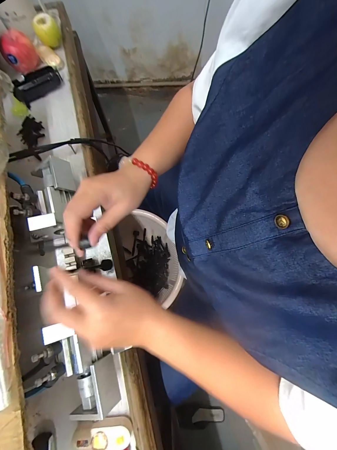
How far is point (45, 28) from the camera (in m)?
0.452
